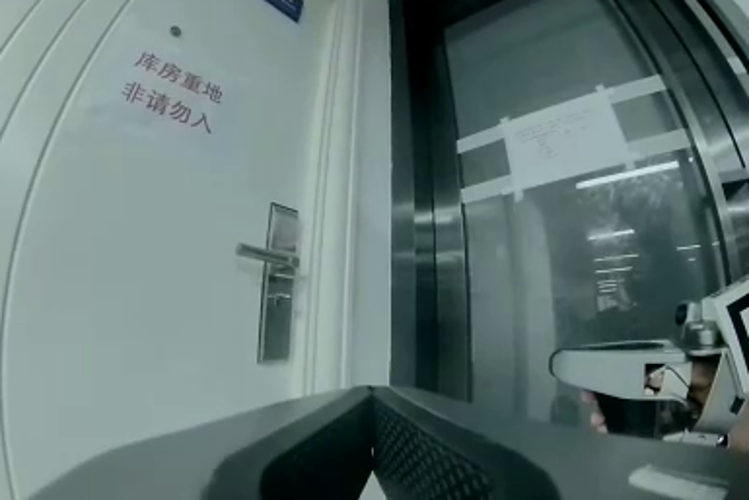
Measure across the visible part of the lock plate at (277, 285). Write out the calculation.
Physical size ≈ 33.0 cm
Edges: (263, 362), (272, 205)
Size in the image = √((272 − 263)² + (362 − 205)²) = 157 px
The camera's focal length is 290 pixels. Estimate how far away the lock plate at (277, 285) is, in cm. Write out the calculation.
Distance from the camera = focal length × physical size / size in the image = 290 × 33.0 / 157 = 61.0 cm
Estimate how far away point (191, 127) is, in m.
0.495
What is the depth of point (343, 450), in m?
0.085
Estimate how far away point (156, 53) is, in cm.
44.0
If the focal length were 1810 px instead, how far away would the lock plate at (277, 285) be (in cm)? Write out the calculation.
Distance from the camera = focal length × physical size / size in the image = 1810 × 33.0 / 157 = 380.4 cm
